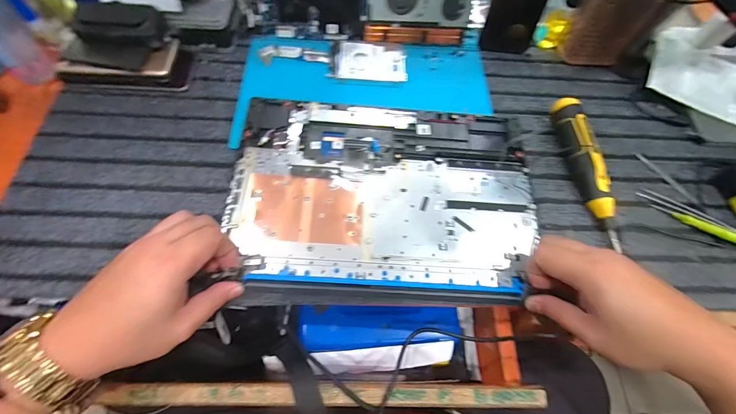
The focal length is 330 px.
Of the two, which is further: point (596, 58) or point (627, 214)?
point (596, 58)

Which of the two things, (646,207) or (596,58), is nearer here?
(646,207)

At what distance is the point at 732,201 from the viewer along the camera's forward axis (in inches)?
16.60

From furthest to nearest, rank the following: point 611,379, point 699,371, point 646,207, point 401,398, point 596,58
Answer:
point 611,379
point 596,58
point 646,207
point 401,398
point 699,371

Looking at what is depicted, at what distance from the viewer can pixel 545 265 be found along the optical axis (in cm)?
31.1

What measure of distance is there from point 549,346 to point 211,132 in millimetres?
554

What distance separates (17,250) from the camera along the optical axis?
35.2 cm

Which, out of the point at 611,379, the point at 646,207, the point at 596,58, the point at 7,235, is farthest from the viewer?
the point at 611,379

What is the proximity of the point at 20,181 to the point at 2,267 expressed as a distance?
0.343 ft

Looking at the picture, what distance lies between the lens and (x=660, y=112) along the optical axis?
0.489m

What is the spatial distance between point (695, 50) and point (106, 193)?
2.807ft

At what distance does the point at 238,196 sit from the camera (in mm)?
374

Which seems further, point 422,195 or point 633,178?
point 633,178

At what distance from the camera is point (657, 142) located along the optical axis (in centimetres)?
48.0

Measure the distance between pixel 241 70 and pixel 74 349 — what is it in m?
0.386

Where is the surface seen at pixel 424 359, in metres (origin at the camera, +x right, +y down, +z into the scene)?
(0.064, 0.172, 0.374)

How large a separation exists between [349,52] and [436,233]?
0.993 feet

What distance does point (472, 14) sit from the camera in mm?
499

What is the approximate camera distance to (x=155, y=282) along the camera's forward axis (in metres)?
0.251

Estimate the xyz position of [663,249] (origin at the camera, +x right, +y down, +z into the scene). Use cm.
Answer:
(35.0, 5.0, 39.3)

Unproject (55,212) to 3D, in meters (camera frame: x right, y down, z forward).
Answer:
(-0.351, 0.006, 0.374)

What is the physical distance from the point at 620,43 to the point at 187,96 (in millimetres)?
636

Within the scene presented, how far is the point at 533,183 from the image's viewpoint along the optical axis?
41.8 centimetres
